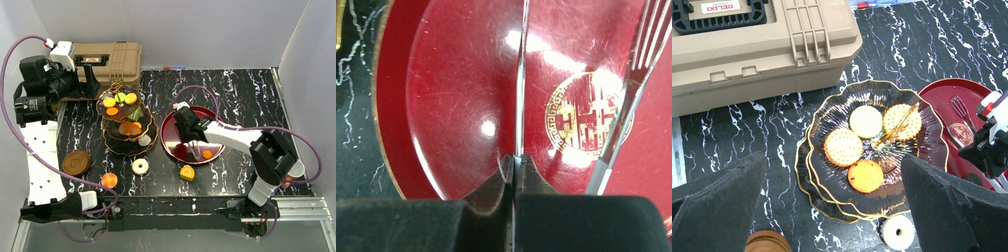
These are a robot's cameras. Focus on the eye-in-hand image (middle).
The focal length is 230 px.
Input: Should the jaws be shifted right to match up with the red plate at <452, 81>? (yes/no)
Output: no
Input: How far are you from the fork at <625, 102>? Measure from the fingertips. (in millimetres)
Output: 96
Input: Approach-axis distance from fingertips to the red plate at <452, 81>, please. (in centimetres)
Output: 5.8
